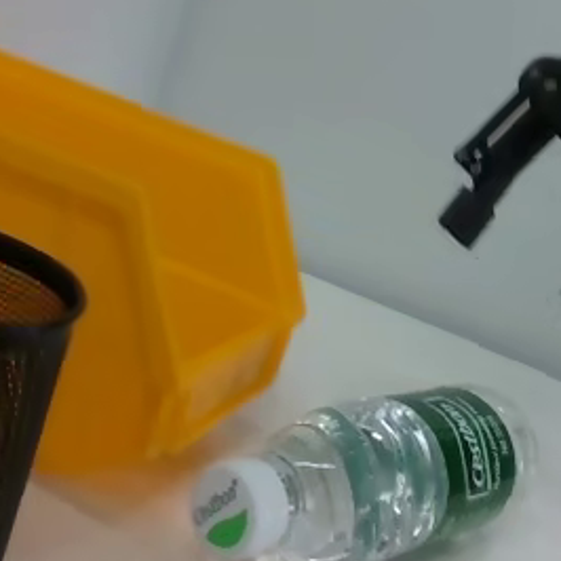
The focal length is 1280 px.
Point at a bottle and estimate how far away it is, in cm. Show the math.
Position in the image: (376, 477)
Edges: (350, 403), (376, 559)
Span in the image = √((376 − 350)² + (559 − 403)²) = 158 px
True span ≈ 5.8 cm
Depth = focal length × true span / span in the image = 1280 × 5.8 / 158 = 47.0 cm
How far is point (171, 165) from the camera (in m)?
0.576
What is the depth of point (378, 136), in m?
0.874
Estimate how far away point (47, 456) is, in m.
0.481
